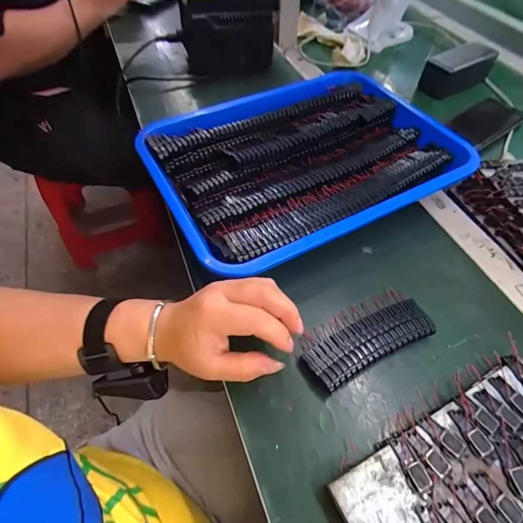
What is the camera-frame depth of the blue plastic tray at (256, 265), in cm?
42.6
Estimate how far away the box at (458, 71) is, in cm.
57.0
